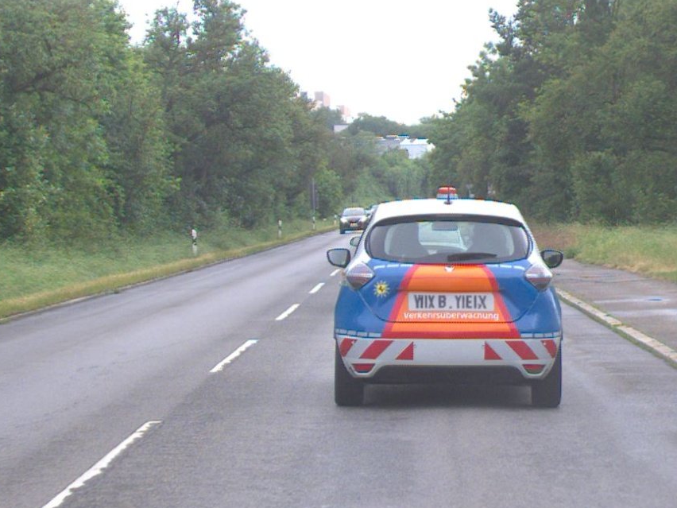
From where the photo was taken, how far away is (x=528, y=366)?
1911 cm

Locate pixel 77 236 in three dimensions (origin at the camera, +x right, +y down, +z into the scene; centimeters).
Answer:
(-721, -49, 7563)

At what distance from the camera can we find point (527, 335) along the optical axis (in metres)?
19.1

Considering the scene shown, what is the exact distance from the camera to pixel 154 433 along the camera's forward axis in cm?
1820

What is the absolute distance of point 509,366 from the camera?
19.0 meters

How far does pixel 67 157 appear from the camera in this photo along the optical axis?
75073mm

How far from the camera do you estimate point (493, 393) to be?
19.6 metres

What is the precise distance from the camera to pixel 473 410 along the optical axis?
1987 cm

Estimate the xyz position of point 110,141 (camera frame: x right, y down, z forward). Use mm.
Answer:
(-6460, -3143, 77229)

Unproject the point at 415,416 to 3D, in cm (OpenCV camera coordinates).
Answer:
(55, 115, 1945)

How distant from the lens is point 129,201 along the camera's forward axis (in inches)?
3056

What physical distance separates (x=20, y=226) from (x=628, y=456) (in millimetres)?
50405

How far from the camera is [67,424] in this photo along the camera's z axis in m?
19.5
